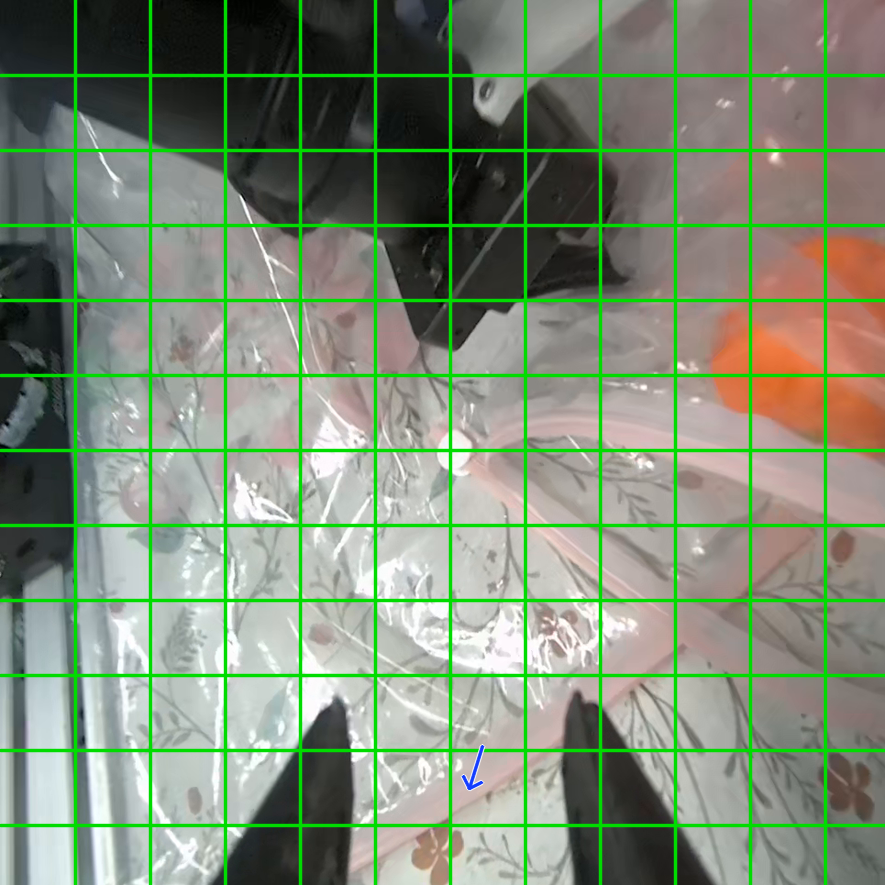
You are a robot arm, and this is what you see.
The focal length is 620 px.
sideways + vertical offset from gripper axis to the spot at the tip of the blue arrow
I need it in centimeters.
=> 0.0 centimetres left and 11.0 centimetres down.
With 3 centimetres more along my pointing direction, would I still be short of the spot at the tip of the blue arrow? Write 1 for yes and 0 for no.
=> 1
